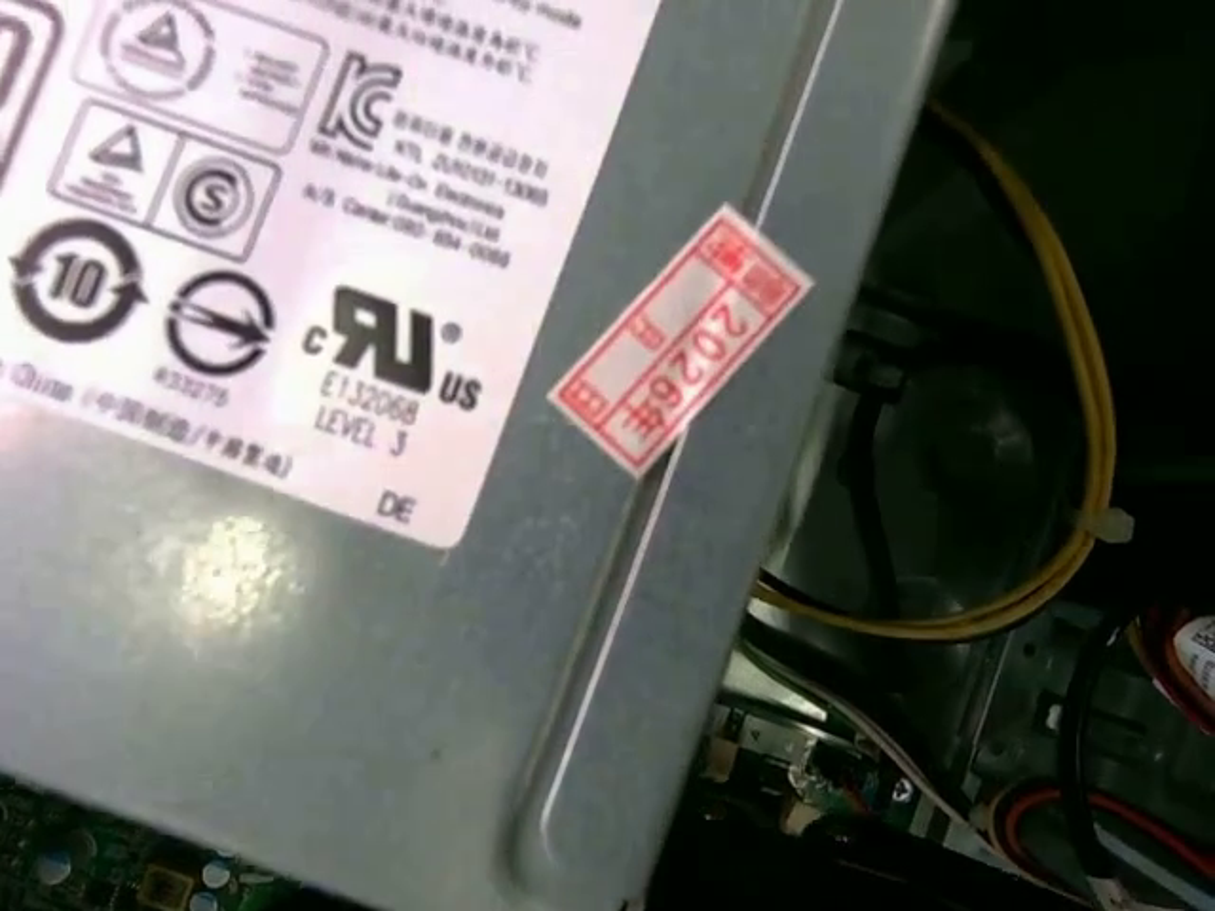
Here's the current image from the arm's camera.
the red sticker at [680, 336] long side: 0.015 m
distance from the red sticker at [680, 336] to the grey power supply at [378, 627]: 0.023 m
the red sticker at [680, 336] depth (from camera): 0.042 m
